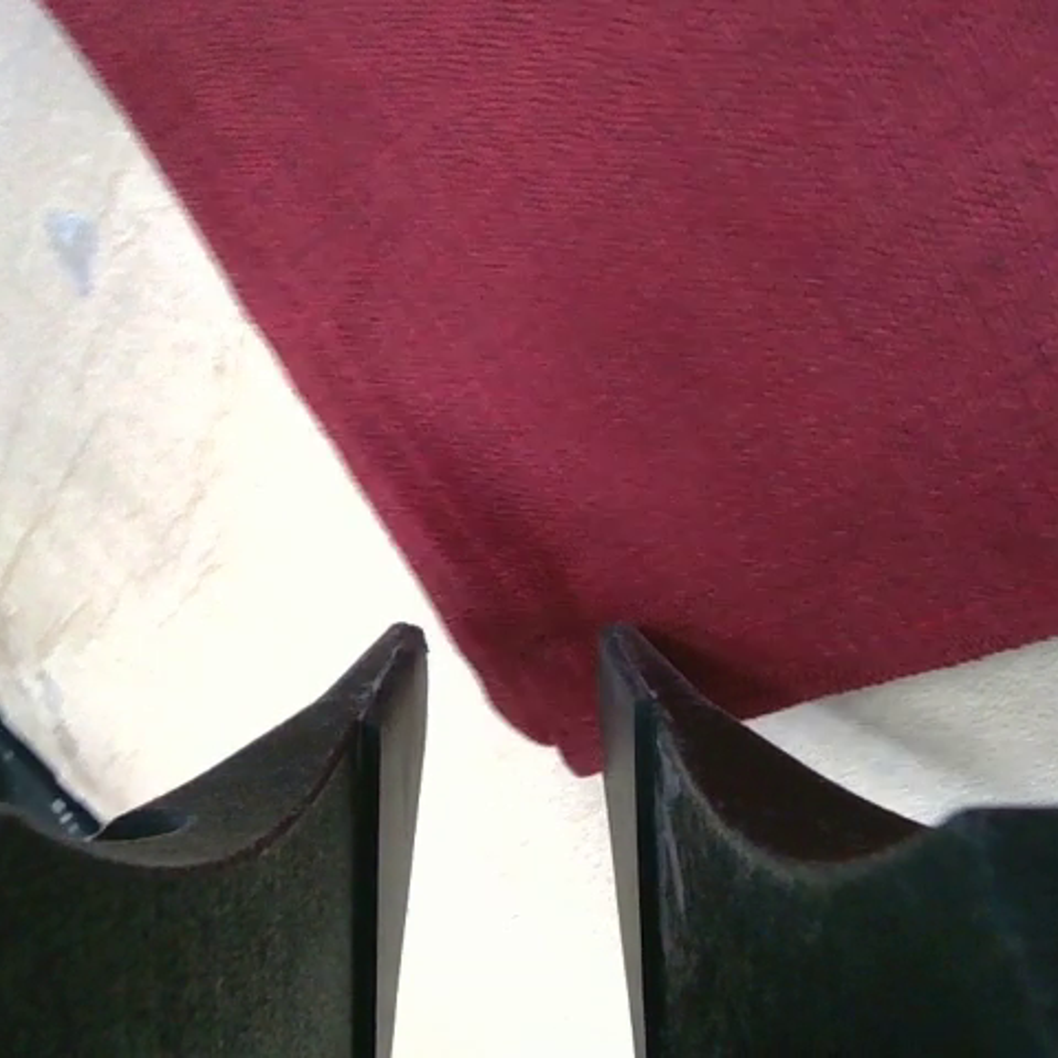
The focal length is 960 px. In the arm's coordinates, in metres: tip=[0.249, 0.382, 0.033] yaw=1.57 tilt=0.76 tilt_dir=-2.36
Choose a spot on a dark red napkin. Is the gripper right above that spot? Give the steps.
Dark red napkin: pixel (849, 331)
Where the gripper would land: (544, 619)
Error right in the image ≈ 0.043 m
Error up in the image ≈ 0.050 m
Image right, in the arm's axes = (cos(yaw), sin(yaw)) = (cos(1.57), sin(1.57)) = (0.001, 1.000)
Image up, in the arm's axes = (-sin(yaw), cos(yaw)) = (-1.000, 0.001)
Move = error right × image right + error up × image up = 0.043 × (0.001, 1.000) + 0.050 × (-1.000, 0.001) = (-0.050, 0.043) m
Goal = tip + move = (0.249, 0.382) + (-0.050, 0.043) = (0.199, 0.425) m
Length of the move = √((-0.050)² + 0.043²) = 0.066 m
Lined up (within 0.02 m)? 0.066 ≥ 0.02, so no
